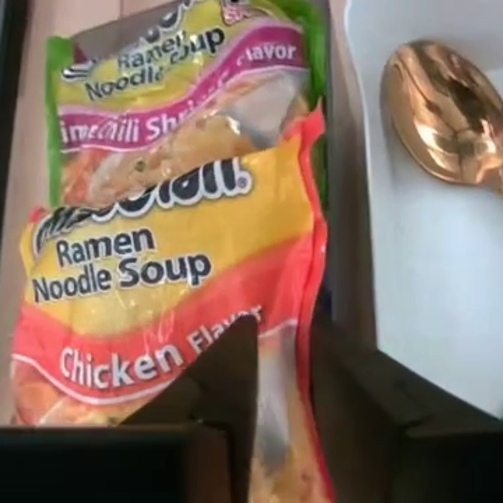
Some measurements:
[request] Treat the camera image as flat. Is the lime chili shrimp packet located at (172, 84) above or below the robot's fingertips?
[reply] In the camera image, the lime chili shrimp packet located at (172, 84) is above the robot's fingertips.
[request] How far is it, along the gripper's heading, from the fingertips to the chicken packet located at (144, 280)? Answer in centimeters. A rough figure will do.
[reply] Looks like 3 centimeters.
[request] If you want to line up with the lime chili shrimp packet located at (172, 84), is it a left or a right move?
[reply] I'd say left.
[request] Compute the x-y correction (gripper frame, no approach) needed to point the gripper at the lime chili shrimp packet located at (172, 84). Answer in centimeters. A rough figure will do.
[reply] Shift 4 centimeters to the left and 6 centimeters up.
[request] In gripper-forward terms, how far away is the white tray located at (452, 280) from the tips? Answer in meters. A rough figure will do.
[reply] Approximately 0.09 meters.
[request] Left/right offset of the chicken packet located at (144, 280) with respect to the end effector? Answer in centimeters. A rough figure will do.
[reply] Close to 4 centimeters to the left.
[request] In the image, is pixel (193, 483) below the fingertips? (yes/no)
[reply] Yes.
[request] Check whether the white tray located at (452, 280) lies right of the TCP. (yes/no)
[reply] Yes.
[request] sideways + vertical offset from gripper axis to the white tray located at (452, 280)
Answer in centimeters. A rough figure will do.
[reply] To center the white tray located at (452, 280) on the tool axis, the gripper moves 8 centimeters to the right and 2 centimeters down.
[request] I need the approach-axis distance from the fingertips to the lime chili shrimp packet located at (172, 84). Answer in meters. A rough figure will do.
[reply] 0.08 meters more.
